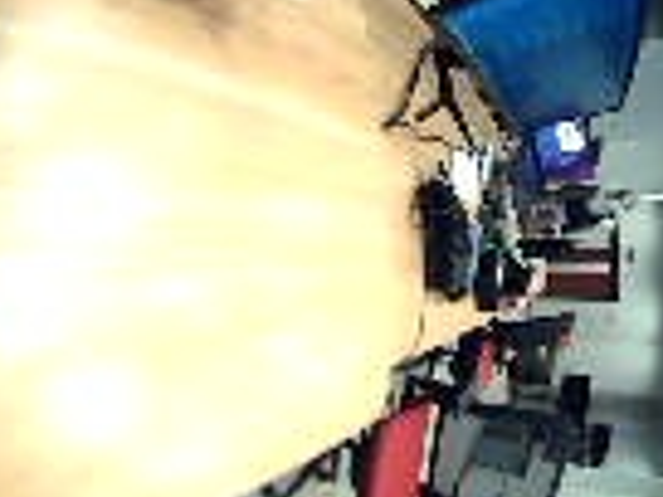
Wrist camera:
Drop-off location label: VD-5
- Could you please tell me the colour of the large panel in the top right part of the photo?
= Blue
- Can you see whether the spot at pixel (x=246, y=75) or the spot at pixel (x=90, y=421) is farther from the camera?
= spot at pixel (x=246, y=75)
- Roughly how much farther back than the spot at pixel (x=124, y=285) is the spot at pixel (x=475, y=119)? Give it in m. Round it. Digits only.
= 0.98
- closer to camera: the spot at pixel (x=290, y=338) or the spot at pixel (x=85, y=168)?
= spot at pixel (x=85, y=168)
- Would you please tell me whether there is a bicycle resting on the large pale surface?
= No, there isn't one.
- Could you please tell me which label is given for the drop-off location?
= VD-5
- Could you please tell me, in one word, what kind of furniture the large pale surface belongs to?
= Table
